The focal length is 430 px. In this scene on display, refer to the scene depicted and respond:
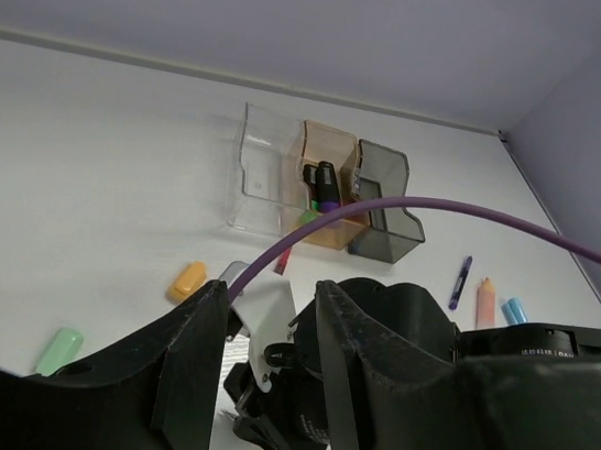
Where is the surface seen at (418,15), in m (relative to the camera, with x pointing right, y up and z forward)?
(0.186, 0.330, 0.694)

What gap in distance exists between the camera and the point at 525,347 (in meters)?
0.227

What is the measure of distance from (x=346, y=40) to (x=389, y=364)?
0.704 m

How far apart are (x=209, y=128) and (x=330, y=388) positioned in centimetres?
53.4

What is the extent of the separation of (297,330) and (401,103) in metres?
0.717

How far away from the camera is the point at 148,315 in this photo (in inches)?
15.95

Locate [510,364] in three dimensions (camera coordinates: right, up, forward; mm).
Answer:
(17, -11, 34)

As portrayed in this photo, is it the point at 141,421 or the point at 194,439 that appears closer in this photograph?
the point at 141,421

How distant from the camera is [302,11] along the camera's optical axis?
0.642 metres

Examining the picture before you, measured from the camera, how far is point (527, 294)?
0.676 meters

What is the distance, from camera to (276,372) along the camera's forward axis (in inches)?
11.16

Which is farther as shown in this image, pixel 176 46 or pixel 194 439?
pixel 176 46

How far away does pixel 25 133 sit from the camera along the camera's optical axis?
0.462m

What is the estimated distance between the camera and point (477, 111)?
91.9cm

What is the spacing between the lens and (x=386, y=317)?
0.199 metres

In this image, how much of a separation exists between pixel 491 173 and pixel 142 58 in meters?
0.654

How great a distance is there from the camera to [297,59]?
0.710 meters

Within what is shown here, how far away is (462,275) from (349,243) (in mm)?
192

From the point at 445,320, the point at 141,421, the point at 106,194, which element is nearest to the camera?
the point at 141,421

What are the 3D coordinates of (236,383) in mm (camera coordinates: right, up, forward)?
(-43, -105, 281)

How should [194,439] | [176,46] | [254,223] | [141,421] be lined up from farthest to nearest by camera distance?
1. [176,46]
2. [254,223]
3. [194,439]
4. [141,421]

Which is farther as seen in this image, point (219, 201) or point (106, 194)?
point (219, 201)

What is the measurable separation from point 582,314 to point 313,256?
1.607 feet
